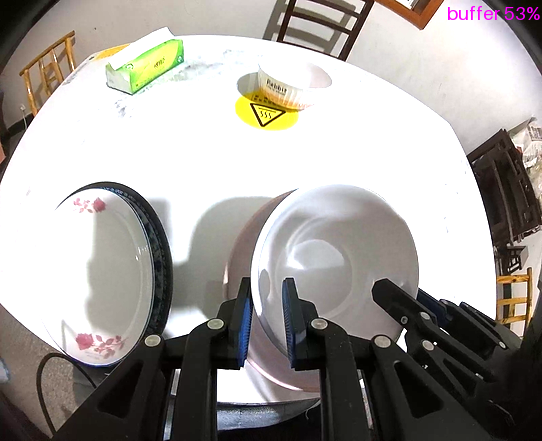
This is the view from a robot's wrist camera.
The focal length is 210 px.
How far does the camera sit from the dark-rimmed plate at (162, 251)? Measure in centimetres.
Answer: Approximately 16.1 cm.
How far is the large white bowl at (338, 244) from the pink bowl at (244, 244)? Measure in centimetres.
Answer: About 7.6 cm apart.
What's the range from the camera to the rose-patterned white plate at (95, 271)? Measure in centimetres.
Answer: 16.2 cm from the camera.
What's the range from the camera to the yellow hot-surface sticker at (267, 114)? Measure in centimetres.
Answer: Depth: 27.7 cm.
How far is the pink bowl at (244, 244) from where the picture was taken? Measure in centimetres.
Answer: Around 16.0 cm.
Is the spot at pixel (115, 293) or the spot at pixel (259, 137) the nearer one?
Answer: Looks like the spot at pixel (115, 293).
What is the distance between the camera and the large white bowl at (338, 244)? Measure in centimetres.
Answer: Depth: 16.4 cm.
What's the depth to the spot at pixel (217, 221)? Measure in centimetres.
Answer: 21.4 cm.
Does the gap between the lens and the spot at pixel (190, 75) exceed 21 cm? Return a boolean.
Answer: True
